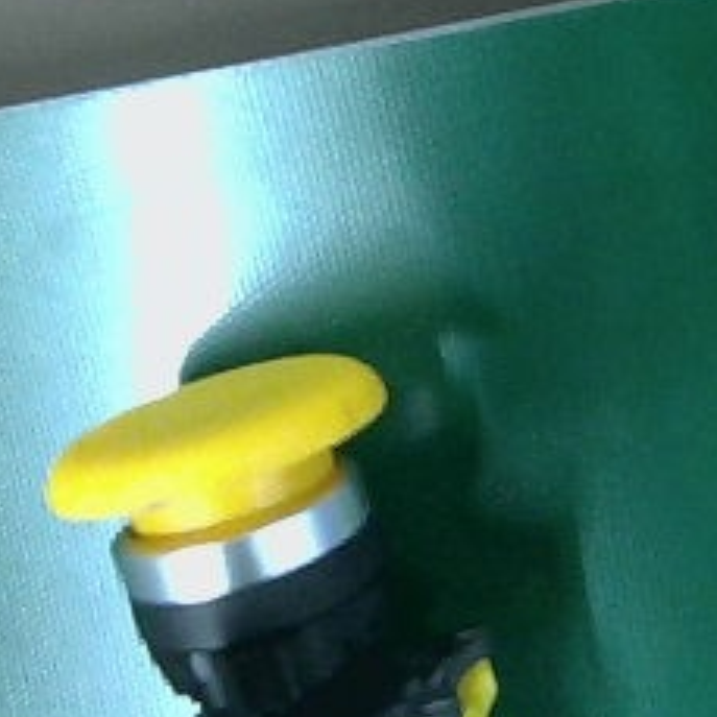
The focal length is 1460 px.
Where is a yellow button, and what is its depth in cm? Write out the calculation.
Location: (220, 458)
Endpoints: (65, 516), (386, 392)
Span in the image = sqrt((386 - 65)^2 + (516 - 392)^2) = 344 px
Physical span: about 3.9 cm
Depth = focal length * physical span / span in the image = 1460 * 3.9 / 344 = 16.6 cm
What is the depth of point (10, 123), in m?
0.19
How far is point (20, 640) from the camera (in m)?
0.20
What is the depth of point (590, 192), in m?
0.17
